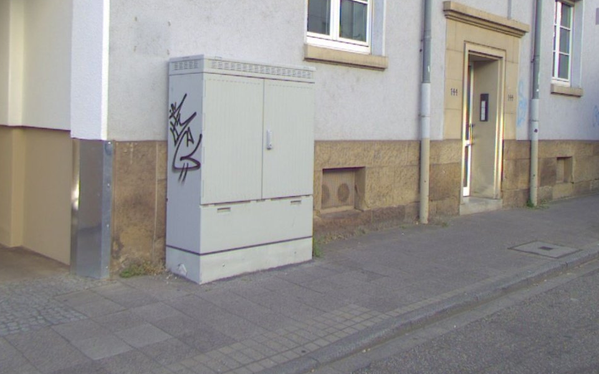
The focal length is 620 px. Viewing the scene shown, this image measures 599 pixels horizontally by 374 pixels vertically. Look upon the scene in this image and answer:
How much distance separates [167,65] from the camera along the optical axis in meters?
5.36

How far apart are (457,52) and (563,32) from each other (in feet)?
16.5

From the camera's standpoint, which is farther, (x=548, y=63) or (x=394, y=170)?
(x=548, y=63)

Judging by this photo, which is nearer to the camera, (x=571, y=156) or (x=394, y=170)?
(x=394, y=170)

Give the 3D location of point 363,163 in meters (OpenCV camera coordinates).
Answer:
(0.78, -0.29, 7.60)

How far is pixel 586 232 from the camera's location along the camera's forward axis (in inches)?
332

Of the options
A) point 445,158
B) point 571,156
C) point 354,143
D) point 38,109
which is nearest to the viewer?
point 38,109

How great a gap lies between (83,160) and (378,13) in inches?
169

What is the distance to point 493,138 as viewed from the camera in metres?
10.3

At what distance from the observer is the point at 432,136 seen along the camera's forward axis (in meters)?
8.46

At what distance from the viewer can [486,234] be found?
7849 millimetres

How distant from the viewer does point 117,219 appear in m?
5.13

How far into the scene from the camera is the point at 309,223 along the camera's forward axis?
22.6ft

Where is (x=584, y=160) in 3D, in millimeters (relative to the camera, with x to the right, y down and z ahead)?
(5711, -535, 12902)

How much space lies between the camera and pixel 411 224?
26.8ft

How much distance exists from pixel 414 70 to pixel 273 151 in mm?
3348

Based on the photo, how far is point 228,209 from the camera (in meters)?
5.32

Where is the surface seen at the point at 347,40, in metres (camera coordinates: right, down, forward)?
(0.58, -1.71, 7.45)

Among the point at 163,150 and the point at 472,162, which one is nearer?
the point at 163,150

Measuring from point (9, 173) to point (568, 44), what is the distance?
36.5 ft

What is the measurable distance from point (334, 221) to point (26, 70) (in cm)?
368

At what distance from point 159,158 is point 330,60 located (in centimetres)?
251

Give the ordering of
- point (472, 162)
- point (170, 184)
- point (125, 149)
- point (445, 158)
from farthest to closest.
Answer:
point (472, 162)
point (445, 158)
point (170, 184)
point (125, 149)
